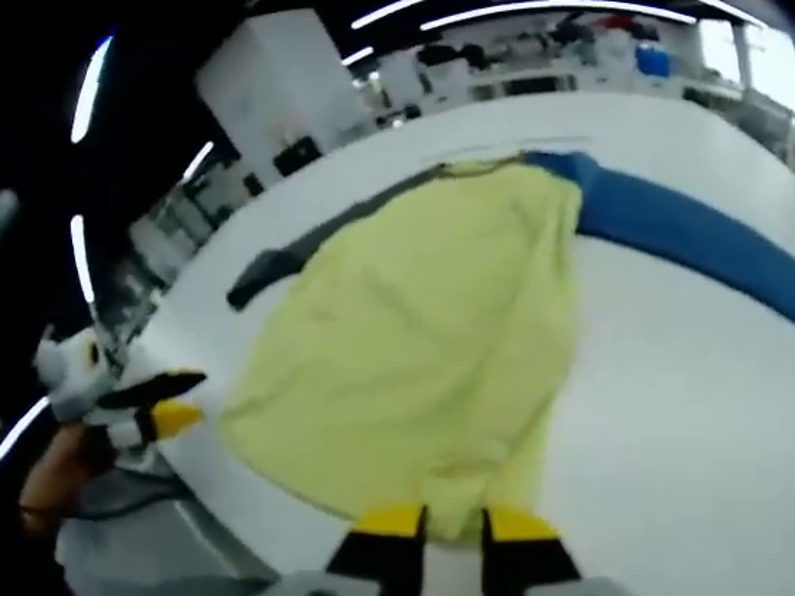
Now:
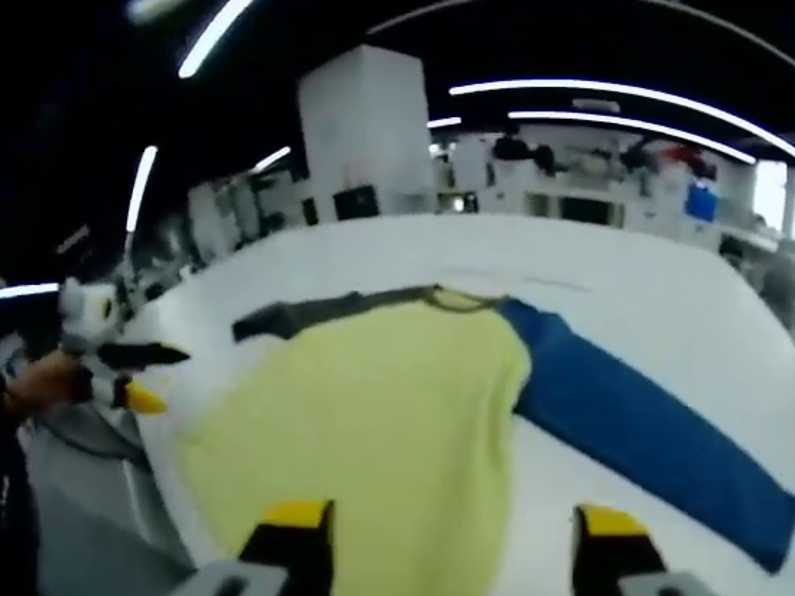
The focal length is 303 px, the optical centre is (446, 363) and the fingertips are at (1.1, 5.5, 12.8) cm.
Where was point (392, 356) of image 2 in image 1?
[430, 231]
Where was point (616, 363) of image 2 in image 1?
[655, 186]
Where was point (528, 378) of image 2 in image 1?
[581, 203]
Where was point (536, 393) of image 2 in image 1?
[594, 213]
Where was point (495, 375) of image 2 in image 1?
[546, 209]
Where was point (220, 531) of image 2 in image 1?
[302, 492]
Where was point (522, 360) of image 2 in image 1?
[570, 190]
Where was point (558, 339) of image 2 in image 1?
[594, 171]
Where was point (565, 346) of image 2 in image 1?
[604, 175]
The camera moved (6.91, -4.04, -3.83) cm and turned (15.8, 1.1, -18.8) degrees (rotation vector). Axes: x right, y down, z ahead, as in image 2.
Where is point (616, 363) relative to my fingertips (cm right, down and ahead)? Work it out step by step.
In image 1: (655, 186)
Lens distortion: too large to triangulate
Estimated depth ≈ 29.1 cm
Right of the camera ≈ 18.3 cm
Down from the camera ≈ 0.0 cm
Offset = (right, down, depth) - fingertips = (18.3, 0.0, 29.1) - (1.1, 5.5, 12.8) = (17.2, -5.5, 16.3) cm
Is that point where the fingertips would close? no
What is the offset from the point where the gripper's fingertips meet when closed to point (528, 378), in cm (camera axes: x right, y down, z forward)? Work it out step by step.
In image 1: (581, 203)
Lens distortion: too large to triangulate
Estimated depth ≈ 27.9 cm
Right of the camera ≈ 7.7 cm
Down from the camera ≈ 1.4 cm
Offset = (right, down, depth) - fingertips = (7.7, 1.4, 27.9) - (1.1, 5.5, 12.8) = (6.6, -4.1, 15.1) cm
Is that point where the fingertips would close? no
